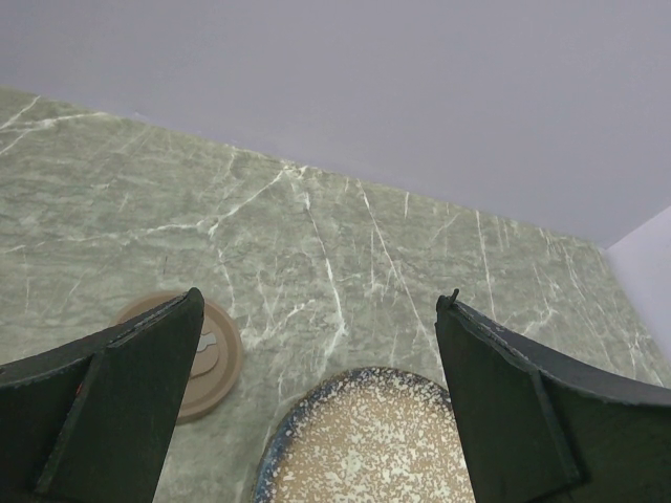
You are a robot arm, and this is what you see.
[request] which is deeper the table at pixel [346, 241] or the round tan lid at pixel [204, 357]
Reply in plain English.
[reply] That would be the table.
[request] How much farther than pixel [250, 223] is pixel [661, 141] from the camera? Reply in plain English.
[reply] Roughly 6.7 in farther from the camera.
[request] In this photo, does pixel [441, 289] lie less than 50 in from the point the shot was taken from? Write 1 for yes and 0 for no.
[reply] 1
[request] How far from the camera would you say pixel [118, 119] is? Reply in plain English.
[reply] Approximately 19.7 in.
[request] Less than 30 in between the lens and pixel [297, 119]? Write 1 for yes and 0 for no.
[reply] 1
